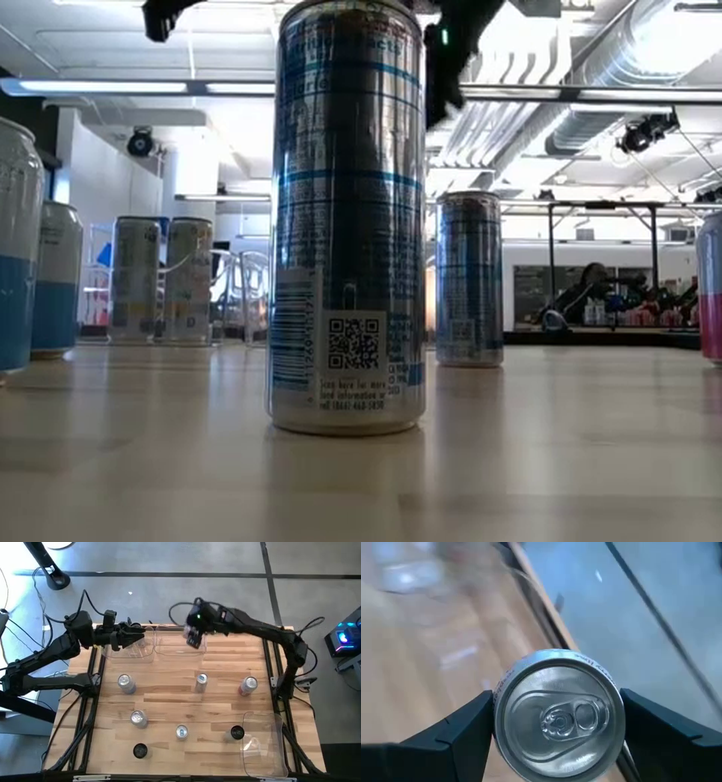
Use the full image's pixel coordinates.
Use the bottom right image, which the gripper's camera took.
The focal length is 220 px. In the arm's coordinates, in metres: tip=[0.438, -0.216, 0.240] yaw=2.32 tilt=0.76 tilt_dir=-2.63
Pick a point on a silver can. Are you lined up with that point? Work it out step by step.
Silver can: at (559, 712)
Going straight down, the gripper lands at: (557, 699)
Offset right in the picture ≈ -0.005 m
Offset up in the picture ≈ -0.009 m
Picture right, in the arm's axes = (cos(yaw), sin(yaw)) = (cos(2.32), sin(2.32)) = (-0.681, 0.732)
Picture up, in the arm's axes = (-sin(yaw), cos(yaw)) = (-0.732, -0.681)
Move = offset right × picture right + offset up × picture up = -0.005 × (-0.681, 0.732) + (-0.009) × (-0.732, -0.681) = (0.010, 0.002) m
Goal = tip + move = (0.438, -0.216) + (0.010, 0.002) = (0.448, -0.214) m
Distance to move = √(0.010² + 0.002²) = 0.010 m
Lined up (within 0.02 m)? 0.010 < 0.02, so yes
